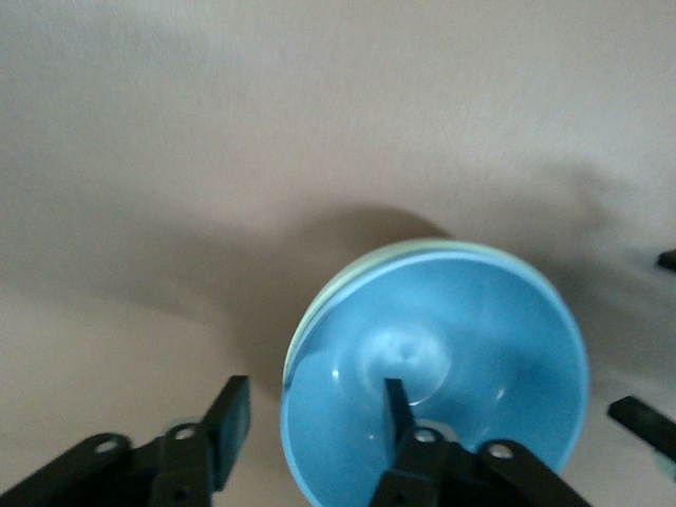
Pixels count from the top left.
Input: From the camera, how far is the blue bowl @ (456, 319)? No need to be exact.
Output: Around 21 cm
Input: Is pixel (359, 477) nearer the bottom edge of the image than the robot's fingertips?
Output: Yes
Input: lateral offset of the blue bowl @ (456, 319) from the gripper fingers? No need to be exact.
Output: 7 cm to the right
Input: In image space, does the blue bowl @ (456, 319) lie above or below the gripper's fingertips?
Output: Above
